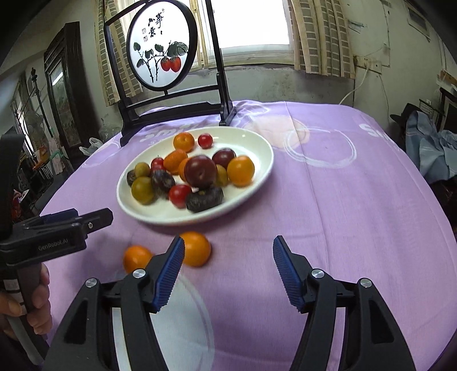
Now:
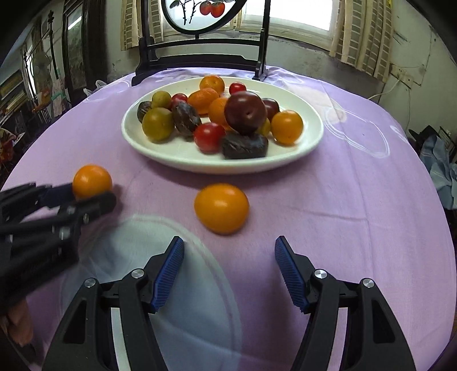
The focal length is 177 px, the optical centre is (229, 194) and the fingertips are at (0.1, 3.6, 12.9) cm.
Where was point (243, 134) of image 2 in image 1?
[202, 189]
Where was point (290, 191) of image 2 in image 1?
[246, 226]
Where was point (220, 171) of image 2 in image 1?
[189, 223]
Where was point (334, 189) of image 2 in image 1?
[290, 213]
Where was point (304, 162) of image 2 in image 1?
[260, 196]
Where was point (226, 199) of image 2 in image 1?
[192, 243]
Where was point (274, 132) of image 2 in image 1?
[230, 178]
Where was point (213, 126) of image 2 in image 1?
[181, 187]
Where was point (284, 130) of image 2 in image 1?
[237, 175]
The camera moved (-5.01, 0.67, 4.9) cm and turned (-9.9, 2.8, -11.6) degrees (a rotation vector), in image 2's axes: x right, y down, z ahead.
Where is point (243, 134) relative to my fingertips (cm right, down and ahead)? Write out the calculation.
Same point in image 1: (202, 189)
Lens distortion: small
With the camera's turn undone = (202, 189) rotated by (9.9, -2.8, 11.6) degrees = (197, 152)
Shift in x = 197 − 243 = -46 px
Pixels from centre = 197 − 229 = -32 px
Depth = (focal length × move right − pixels from centre × move ahead) / shift = (177 × (-5.01) − (-32) × 4.9) / (-46) = (-886.77 − (-156.8)) / (-46) = -729.97 / (-46) = 15.9 cm
Right of the camera ≈ 1.3 cm
Down from the camera ≈ -5.6 cm
Offset = (right, down, depth) − fingertips = (1.3, -5.6, 15.9) − (0.1, 3.6, 12.9) = (1.2, -9.2, 3.0) cm
Between the fingers? no
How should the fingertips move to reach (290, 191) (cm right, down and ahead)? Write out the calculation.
Same point in image 1: (246, 226)
Lens distortion: small
With the camera's turn undone = (246, 226) rotated by (9.9, -2.8, 11.6) degrees = (234, 197)
Shift in x = 234 − 290 = -56 px
Pixels from centre = 234 − 229 = 5 px
Depth = (focal length × move right − pixels from centre × move ahead) / shift = (177 × (-5.01) − 5 × 4.9) / (-56) = (-886.77 − 24.5) / (-56) = -911.27 / (-56) = 16.3 cm
Right of the camera ≈ 5.8 cm
Down from the camera ≈ -0.3 cm
Offset = (right, down, depth) − fingertips = (5.8, -0.3, 16.3) − (0.1, 3.6, 12.9) = (5.7, -3.9, 3.4) cm
Between the fingers? no
